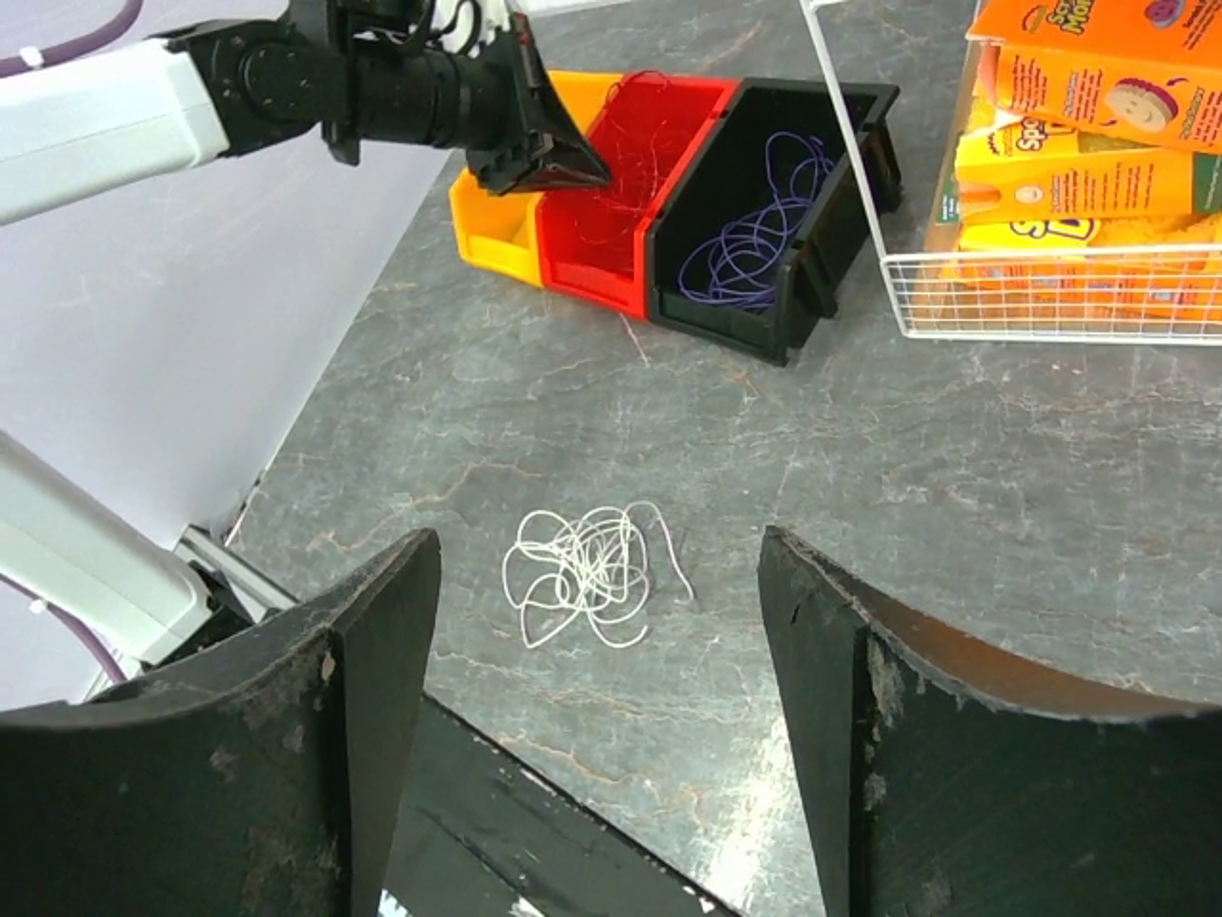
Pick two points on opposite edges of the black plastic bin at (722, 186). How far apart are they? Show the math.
Real size ≈ 13.0 cm
Edge pixels: (683, 179), (856, 254)
Size in pixels = √((856 - 683)² + (254 - 179)²) = 189 px
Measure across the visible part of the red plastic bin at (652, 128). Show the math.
Real size ≈ 18.0 cm
Edge pixels: (580, 296), (666, 75)
Size in pixels = √((666 - 580)² + (296 - 75)²) = 237 px
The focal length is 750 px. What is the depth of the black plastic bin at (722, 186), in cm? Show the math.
Depth = focal length × real size / size in pixels = 750 × 13.0 / 189 = 51.6 cm
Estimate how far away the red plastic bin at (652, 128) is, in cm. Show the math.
Depth = focal length × real size / size in pixels = 750 × 18.0 / 237 = 57.0 cm
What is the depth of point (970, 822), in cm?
6.5
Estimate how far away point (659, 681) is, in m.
0.461
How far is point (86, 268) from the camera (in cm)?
67.9
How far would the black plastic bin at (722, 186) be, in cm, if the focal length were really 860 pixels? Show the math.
Depth = focal length × real size / size in pixels = 860 × 13.0 / 189 = 59.2 cm
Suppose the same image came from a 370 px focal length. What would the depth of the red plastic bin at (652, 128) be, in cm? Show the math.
Depth = focal length × real size / size in pixels = 370 × 18.0 / 237 = 28.1 cm
